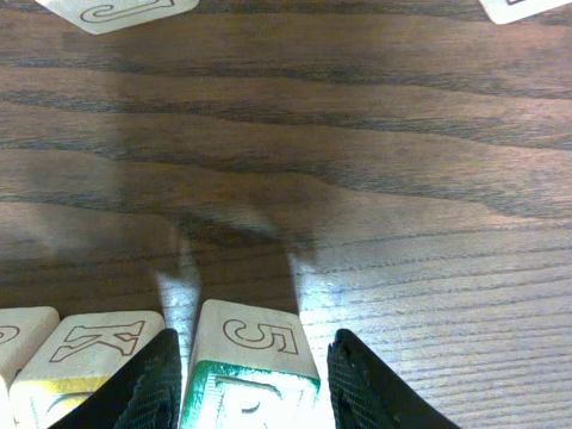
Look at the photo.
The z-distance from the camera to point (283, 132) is 11 centimeters.
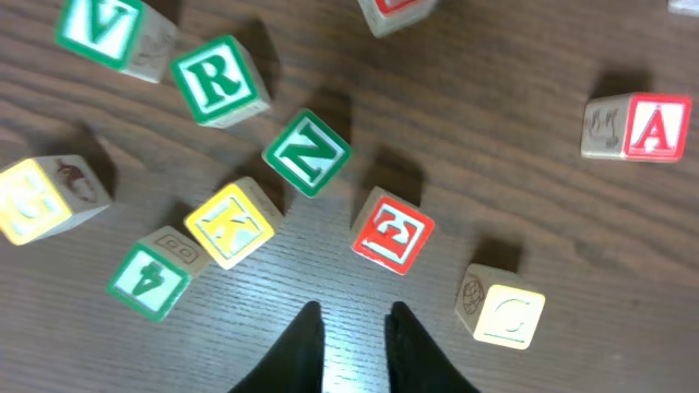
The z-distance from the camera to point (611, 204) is 20 centimeters.
